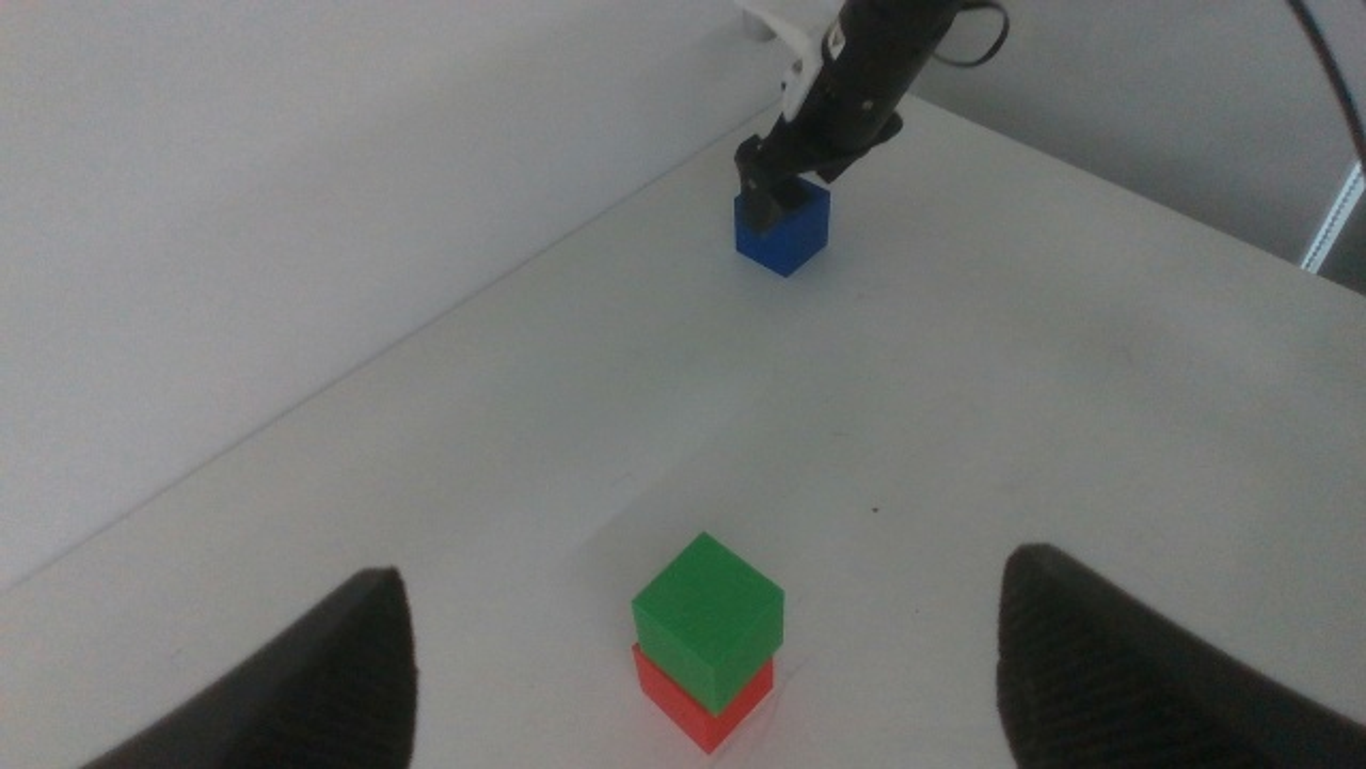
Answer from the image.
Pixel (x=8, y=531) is 7 centimetres above the work surface.
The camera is 50 centimetres above the work surface.
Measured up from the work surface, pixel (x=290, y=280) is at 12 centimetres.
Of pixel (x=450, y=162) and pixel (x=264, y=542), pixel (x=264, y=542) is lower.
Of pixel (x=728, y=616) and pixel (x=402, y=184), pixel (x=728, y=616) is lower.
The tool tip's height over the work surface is 39 centimetres.
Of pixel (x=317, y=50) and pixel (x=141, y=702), pixel (x=317, y=50) is higher.
